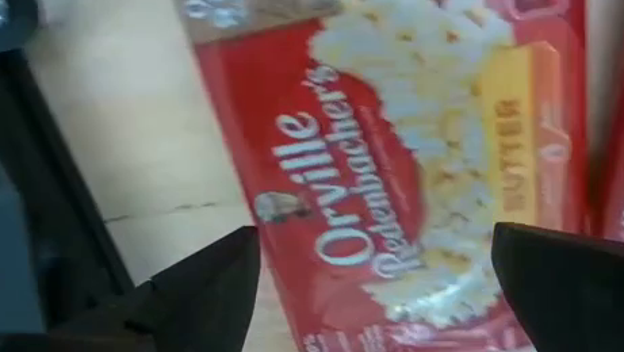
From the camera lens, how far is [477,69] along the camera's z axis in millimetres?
110

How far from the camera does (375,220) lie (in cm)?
13.0

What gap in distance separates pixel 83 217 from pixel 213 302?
0.262 ft

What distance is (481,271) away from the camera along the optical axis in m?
0.136

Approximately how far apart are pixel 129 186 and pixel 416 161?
0.088 metres

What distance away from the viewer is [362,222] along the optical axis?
0.131 meters

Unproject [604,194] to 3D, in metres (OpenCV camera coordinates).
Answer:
(0.087, 0.005, 0.125)

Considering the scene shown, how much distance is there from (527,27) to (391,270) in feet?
0.260

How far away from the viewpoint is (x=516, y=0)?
10.2 centimetres

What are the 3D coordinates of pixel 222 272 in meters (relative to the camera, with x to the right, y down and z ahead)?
(-0.017, 0.018, 0.083)

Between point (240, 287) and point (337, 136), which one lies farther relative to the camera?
point (337, 136)

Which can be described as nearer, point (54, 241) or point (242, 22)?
point (242, 22)

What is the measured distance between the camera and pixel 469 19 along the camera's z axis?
0.104 m

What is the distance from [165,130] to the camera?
0.427ft

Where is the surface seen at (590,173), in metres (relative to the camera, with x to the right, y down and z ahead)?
(0.086, -0.001, 0.129)

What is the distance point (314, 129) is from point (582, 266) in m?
0.070

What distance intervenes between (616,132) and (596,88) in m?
0.014

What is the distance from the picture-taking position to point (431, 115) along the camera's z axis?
0.379 ft

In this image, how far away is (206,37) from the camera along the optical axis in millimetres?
109

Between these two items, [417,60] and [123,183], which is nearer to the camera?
[417,60]

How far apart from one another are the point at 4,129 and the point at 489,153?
13.0cm
